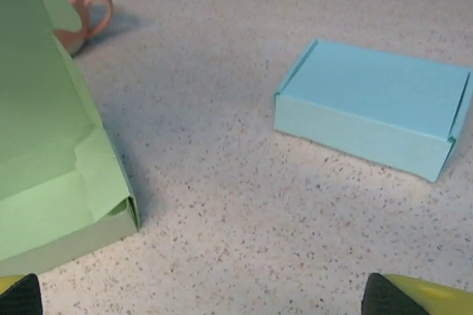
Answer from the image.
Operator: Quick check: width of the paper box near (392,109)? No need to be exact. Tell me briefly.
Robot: 154 mm
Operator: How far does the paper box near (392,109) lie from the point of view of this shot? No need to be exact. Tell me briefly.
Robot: The depth is 339 mm.
